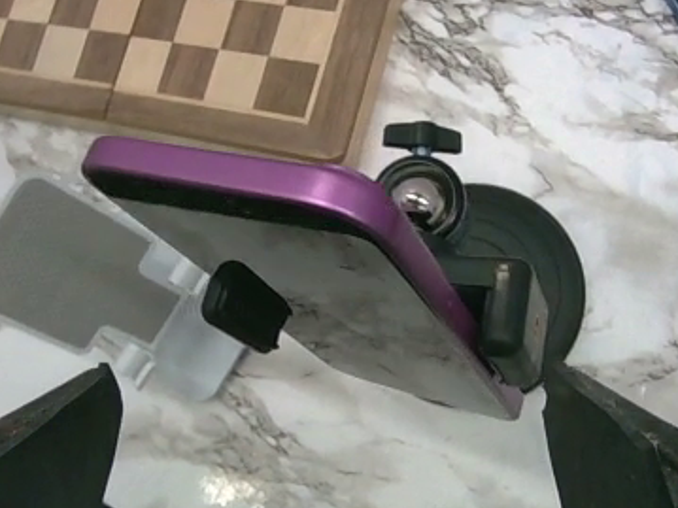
[request] Along the approach direction, how far is the purple phone located at (320,278) past the fingertips? In centimeters, please. Tell me briefly.
[reply] Still 3.1 cm.
[request] Please report the left/right offset of the purple phone located at (320,278) from the gripper. In centimeters, please. Tell me briefly.
[reply] Around 0.3 cm to the left.
